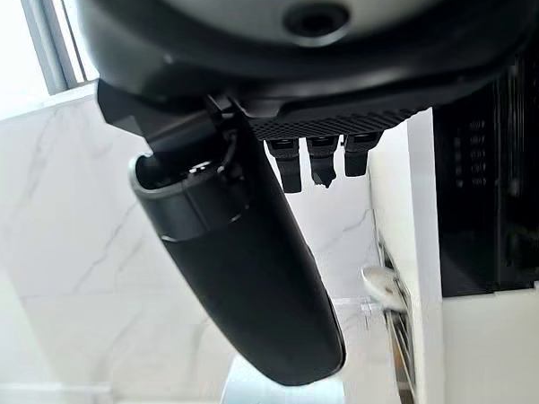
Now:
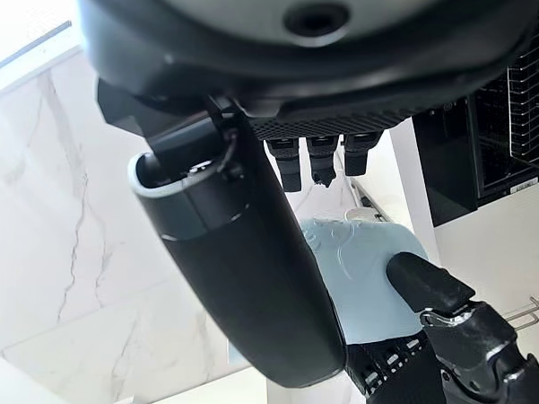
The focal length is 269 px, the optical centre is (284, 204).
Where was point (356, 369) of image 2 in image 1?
hidden
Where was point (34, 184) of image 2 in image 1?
[105, 165]
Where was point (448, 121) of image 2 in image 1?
[472, 193]
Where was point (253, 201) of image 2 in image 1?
on the gripper
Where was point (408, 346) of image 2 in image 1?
hidden
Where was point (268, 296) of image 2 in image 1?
on the gripper
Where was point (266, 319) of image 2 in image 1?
on the gripper
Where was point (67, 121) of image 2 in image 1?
hidden
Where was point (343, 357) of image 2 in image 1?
on the gripper
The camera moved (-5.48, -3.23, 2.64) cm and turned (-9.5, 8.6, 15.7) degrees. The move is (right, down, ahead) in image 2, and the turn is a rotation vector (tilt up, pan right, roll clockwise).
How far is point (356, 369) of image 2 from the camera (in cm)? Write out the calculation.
Same point in image 1: hidden, so can't triangulate
Depth by eye ≈ 18.5 cm
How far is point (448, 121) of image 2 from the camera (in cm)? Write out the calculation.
Same point in image 1: (472, 193)
Lens distortion: small
Corrected for the turn = (472, 193) rotated by (9.5, -8.6, -15.7) degrees = (408, 108)
Parallax in x = 408 - 448 = -40 px
Pixels from centre = 408 - 284 = 124 px
Depth = (focal length × move right - pixels from centre × move ahead) / parallax = (269 × (-5.48) - 124 × 2.64) / (-40) = (-1474.12 - 327.36) / (-40) = -1801.48 / (-40) = 45.0 cm
